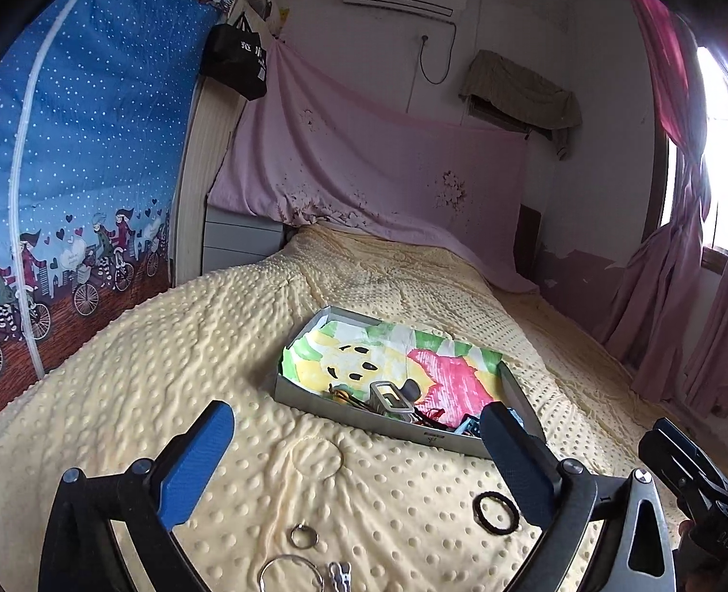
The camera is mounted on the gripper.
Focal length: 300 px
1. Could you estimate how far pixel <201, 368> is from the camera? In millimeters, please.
About 302 mm
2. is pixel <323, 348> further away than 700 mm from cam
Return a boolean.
False
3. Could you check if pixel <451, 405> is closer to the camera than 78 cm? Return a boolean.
True
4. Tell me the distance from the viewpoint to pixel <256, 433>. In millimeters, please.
About 252 mm
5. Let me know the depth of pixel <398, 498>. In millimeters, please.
About 211 mm
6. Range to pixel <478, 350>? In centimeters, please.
About 51.9 cm
